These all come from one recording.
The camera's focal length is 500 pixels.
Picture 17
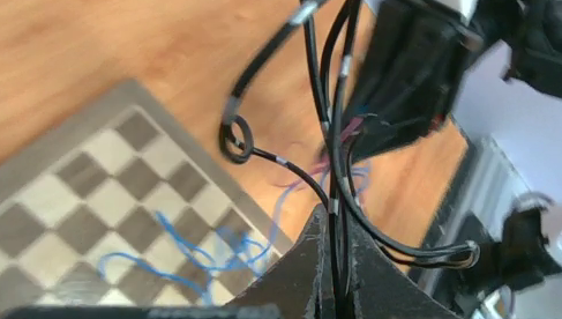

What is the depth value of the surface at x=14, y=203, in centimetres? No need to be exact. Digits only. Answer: 36
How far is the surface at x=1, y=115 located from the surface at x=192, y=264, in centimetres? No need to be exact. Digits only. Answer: 18
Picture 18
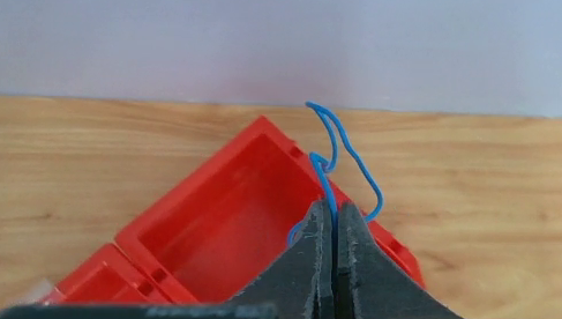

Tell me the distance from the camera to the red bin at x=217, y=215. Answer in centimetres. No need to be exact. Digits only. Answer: 37
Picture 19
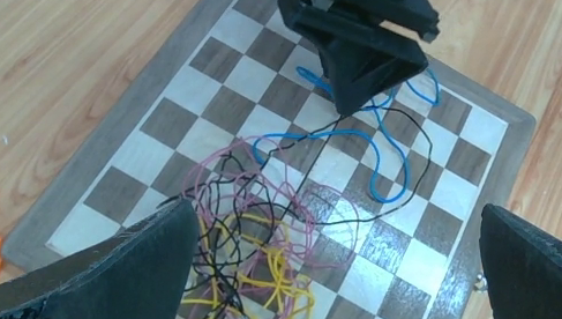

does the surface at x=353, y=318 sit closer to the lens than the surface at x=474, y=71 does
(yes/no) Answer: yes
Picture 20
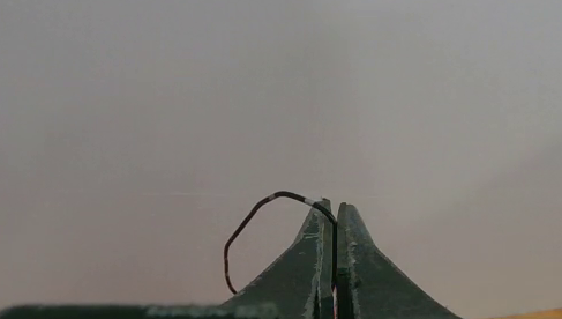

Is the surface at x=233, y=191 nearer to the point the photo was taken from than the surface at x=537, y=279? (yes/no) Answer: yes
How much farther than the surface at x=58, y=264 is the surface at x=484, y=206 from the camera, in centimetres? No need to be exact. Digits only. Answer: 11
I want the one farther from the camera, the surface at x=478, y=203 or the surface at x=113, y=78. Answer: surface at x=478, y=203
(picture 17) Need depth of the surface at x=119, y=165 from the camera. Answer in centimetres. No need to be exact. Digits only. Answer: 42
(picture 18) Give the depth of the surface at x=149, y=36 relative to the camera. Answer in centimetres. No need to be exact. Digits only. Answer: 33
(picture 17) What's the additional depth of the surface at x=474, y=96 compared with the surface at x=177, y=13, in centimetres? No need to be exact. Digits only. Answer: 32
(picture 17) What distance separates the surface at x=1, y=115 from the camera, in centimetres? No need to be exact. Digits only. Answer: 40
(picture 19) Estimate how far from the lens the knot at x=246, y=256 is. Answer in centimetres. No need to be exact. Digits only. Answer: 34
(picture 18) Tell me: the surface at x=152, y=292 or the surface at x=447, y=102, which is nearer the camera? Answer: surface at x=152, y=292
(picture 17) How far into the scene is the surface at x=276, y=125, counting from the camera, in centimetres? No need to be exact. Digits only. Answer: 57
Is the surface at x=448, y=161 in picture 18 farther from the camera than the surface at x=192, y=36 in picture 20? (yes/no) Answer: yes
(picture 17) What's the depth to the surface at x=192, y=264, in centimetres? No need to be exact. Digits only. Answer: 42
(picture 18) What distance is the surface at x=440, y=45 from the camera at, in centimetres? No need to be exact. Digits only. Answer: 34
